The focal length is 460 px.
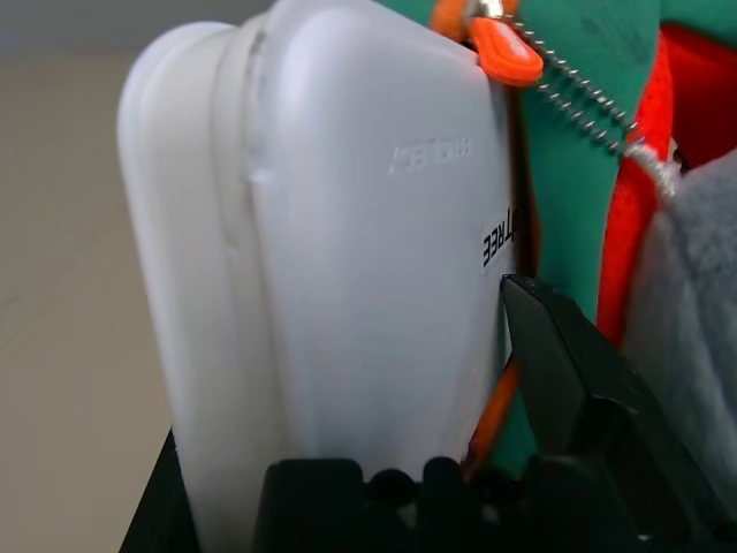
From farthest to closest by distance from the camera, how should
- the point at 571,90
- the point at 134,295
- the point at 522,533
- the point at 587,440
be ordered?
the point at 134,295
the point at 571,90
the point at 587,440
the point at 522,533

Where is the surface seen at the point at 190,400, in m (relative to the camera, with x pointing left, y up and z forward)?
(0.028, -0.019, 0.072)

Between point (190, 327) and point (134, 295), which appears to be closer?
point (190, 327)

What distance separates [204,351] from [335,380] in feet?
0.067

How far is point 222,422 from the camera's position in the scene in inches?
2.78

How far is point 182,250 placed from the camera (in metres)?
0.065

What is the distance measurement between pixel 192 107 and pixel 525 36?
9.5cm

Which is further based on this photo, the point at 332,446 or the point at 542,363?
the point at 542,363

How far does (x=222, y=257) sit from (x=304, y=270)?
0.040 ft

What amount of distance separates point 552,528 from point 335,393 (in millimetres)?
32

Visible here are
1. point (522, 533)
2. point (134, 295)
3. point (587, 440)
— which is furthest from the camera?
point (134, 295)

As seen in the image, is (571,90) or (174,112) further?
(571,90)

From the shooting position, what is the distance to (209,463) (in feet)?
0.241

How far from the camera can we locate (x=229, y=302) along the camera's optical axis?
2.54 inches

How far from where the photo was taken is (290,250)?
59 mm

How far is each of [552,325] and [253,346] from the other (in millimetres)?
63

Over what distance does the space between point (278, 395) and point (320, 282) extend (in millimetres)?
18

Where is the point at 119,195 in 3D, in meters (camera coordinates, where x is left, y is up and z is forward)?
(0.257, 0.086, 0.466)

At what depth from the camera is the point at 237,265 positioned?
6.2cm

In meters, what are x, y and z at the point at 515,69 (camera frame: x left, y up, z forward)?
(-0.036, 0.052, 0.113)

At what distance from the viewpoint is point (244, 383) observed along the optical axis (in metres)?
0.067

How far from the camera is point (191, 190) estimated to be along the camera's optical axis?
62mm

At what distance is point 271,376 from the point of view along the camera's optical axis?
6.5 centimetres
